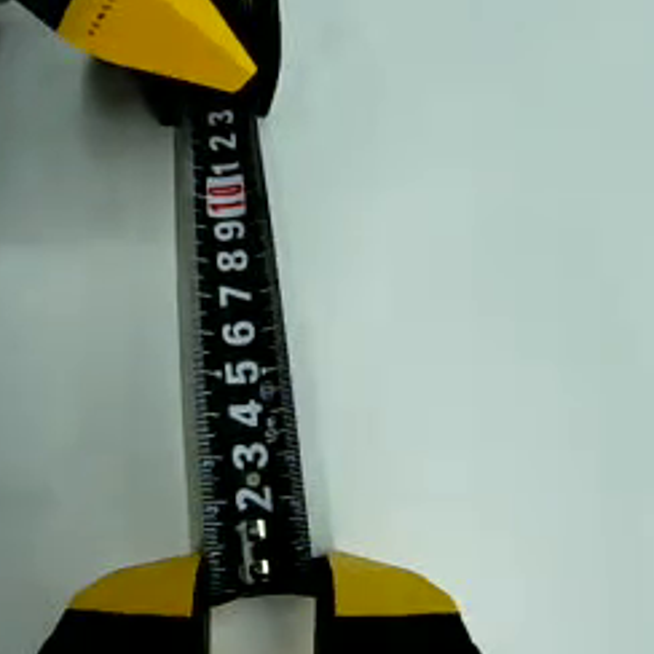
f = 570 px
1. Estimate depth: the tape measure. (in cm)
Depth: 10.7 cm.
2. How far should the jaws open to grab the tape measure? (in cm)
Around 2.1 cm across.
